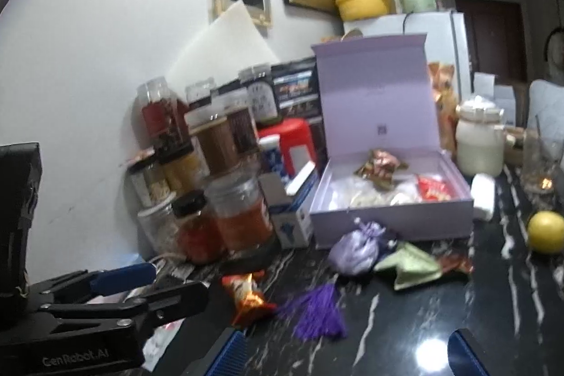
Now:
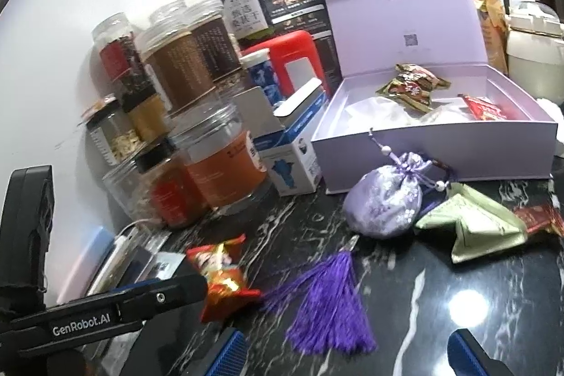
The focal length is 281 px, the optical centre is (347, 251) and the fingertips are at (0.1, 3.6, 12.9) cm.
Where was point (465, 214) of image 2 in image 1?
[403, 261]
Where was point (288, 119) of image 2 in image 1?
[294, 196]
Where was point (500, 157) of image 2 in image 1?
[433, 224]
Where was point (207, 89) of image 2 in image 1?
[235, 164]
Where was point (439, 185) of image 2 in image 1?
[390, 243]
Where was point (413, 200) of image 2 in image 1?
[372, 252]
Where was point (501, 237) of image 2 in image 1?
[425, 274]
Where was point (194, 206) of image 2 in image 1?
[215, 249]
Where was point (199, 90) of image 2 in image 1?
[230, 164]
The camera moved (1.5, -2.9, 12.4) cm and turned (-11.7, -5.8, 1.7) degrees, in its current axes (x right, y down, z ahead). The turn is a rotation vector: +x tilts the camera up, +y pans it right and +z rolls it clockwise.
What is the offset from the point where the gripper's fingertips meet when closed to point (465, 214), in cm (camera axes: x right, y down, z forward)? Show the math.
Match in image 1: (403, 261)
Lens distortion: too large to triangulate
Depth ≈ 16.9 cm
Right of the camera ≈ 7.6 cm
Down from the camera ≈ -2.4 cm
Offset = (right, down, depth) − fingertips = (7.6, -2.4, 16.9) − (0.1, 3.6, 12.9) = (7.5, -6.0, 4.0) cm
Between the fingers? no
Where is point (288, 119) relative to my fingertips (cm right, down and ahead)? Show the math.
Match in image 1: (294, 196)
Lens distortion: too large to triangulate
Depth ≈ 22.7 cm
Right of the camera ≈ -5.2 cm
Down from the camera ≈ -11.8 cm
Offset = (right, down, depth) − fingertips = (-5.2, -11.8, 22.7) − (0.1, 3.6, 12.9) = (-5.3, -15.4, 9.8) cm
Between the fingers? no
